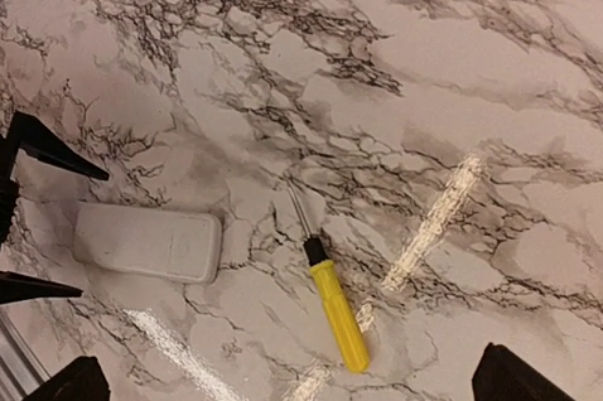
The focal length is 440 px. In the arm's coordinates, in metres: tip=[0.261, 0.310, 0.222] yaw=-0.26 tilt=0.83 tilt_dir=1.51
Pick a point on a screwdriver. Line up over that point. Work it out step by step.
Screwdriver: pixel (347, 333)
Spot straight below the gripper: (348, 337)
Gap right in the image ≈ -0.001 m
Gap up in the image ≈ 0.002 m
Image right, in the arm's axes = (cos(yaw), sin(yaw)) = (cos(-0.26), sin(-0.26)) = (0.966, -0.257)
Image up, in the arm's axes = (-sin(yaw), cos(yaw)) = (0.257, 0.966)
Move = gap right × image right + gap up × image up = -0.001 × (0.966, -0.257) + 0.002 × (0.257, 0.966) = (0.000, 0.002) m
Goal = tip + move = (0.261, 0.310) + (0.000, 0.002) = (0.261, 0.312) m
Length of the move = √(0.000² + 0.002²) = 0.002 m
Lined up before the move (within 0.02 m)? 0.002 < 0.02, so yes
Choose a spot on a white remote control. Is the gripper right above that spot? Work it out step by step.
White remote control: pixel (170, 245)
Spot straight below the gripper: (348, 337)
Gap right in the image ≈ -0.134 m
Gap up in the image ≈ 0.068 m
Image right, in the arm's axes = (cos(yaw), sin(yaw)) = (cos(-0.26), sin(-0.26)) = (0.966, -0.257)
Image up, in the arm's axes = (-sin(yaw), cos(yaw)) = (0.257, 0.966)
Move = gap right × image right + gap up × image up = -0.134 × (0.966, -0.257) + 0.068 × (0.257, 0.966) = (-0.112, 0.100) m
Goal = tip + move = (0.261, 0.310) + (-0.112, 0.100) = (0.149, 0.410) m
Length of the move = √((-0.112)² + 0.100²) = 0.150 m
Lined up (within 0.02 m)? 0.150 ≥ 0.02, so no
